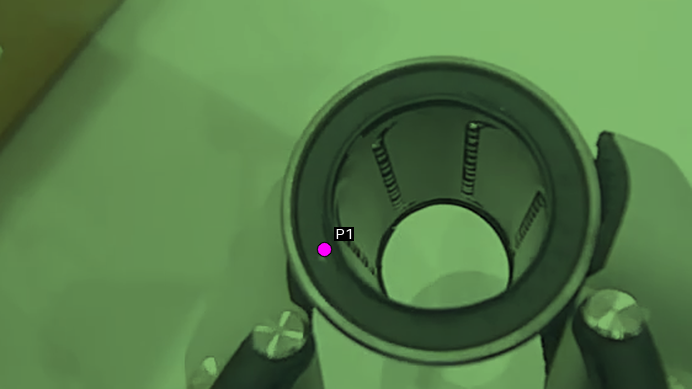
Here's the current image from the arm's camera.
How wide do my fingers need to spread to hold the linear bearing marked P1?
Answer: around 5.1 cm
